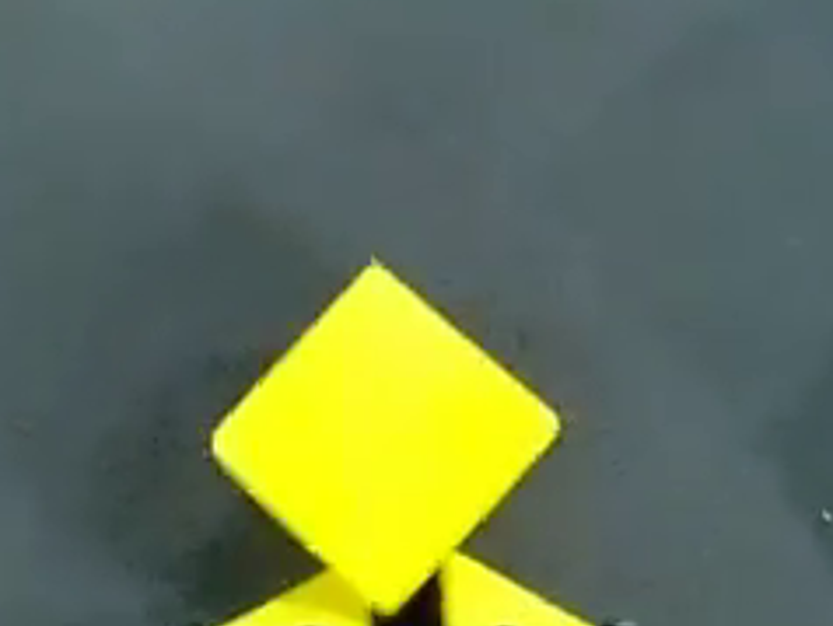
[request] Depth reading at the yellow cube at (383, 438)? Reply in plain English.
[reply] Approximately 4.0 in.
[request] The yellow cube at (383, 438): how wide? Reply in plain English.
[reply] 1.4 in, roughly.
